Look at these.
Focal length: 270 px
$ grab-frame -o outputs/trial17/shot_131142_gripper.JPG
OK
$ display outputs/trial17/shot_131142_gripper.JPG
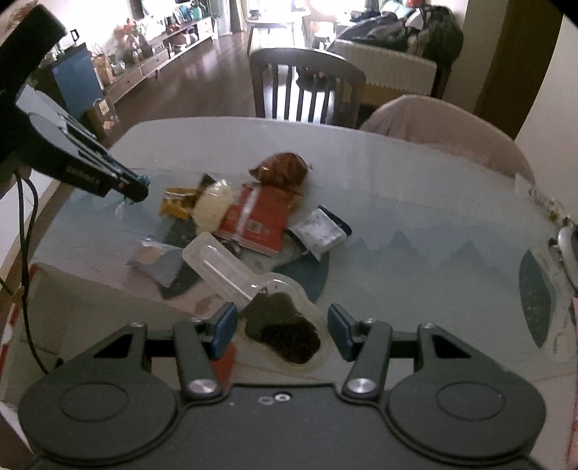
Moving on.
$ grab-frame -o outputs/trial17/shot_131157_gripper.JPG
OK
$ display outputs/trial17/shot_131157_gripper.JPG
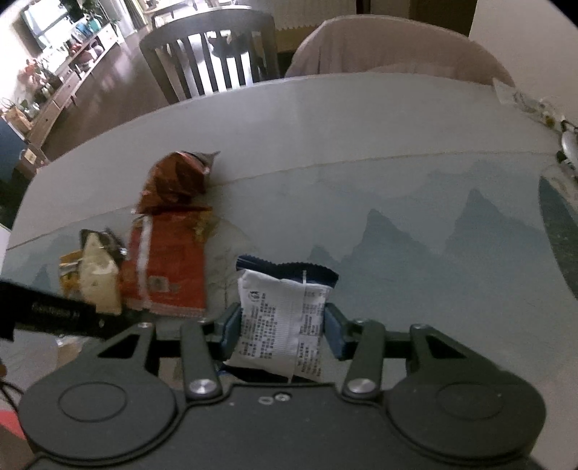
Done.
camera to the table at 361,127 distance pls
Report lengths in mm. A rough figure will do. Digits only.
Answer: 291
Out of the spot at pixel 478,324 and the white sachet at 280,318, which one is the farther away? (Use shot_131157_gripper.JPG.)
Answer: spot at pixel 478,324
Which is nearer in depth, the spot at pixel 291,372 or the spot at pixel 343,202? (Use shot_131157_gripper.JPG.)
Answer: spot at pixel 291,372
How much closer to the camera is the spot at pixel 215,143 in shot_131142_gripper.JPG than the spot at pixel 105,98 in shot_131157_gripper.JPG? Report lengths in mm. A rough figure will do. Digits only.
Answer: 1368
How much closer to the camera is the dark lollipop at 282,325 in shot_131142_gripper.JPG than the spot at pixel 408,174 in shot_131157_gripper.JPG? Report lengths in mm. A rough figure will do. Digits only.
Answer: 119
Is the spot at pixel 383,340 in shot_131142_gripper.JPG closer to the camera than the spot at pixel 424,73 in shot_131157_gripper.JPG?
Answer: Yes.
